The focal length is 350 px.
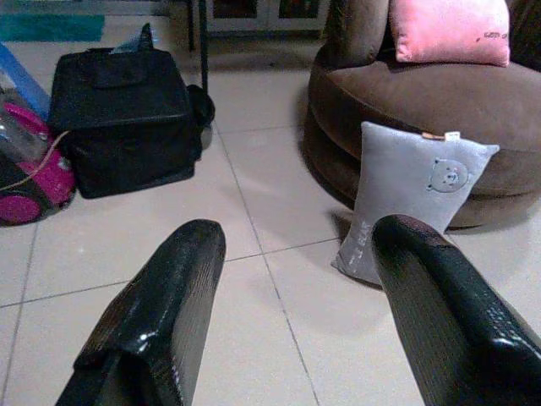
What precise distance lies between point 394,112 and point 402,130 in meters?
0.047

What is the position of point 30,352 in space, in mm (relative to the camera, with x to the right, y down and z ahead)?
(-504, 312, 722)

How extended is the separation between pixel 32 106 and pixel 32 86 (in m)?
0.344

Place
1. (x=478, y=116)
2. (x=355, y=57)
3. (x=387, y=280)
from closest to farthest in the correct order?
1. (x=387, y=280)
2. (x=478, y=116)
3. (x=355, y=57)

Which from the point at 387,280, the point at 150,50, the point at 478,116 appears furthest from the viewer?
the point at 150,50

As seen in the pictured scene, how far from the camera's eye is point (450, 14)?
859 mm

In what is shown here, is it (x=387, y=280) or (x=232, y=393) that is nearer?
(x=387, y=280)

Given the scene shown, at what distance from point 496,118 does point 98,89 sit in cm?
104.7

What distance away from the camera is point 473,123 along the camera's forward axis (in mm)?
772

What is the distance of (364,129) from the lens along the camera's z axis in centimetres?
77.5

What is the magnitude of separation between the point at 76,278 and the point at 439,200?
0.861m

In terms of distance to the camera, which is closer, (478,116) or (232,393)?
(232,393)

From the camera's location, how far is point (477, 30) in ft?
2.921

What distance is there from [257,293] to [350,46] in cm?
67.2

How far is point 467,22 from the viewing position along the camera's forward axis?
2.875 feet

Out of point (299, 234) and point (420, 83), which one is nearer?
point (420, 83)

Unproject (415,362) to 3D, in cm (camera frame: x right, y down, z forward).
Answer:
(3.2, 3.6, 7.8)

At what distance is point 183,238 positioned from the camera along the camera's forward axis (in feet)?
0.269

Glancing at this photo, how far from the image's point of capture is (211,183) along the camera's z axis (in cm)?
110.3

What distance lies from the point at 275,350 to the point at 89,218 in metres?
0.623

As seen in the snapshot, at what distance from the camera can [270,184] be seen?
1.123 meters

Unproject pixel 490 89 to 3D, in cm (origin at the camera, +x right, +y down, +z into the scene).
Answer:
(52.9, -27.5, 84.2)

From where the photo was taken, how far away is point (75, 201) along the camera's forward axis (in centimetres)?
100.6
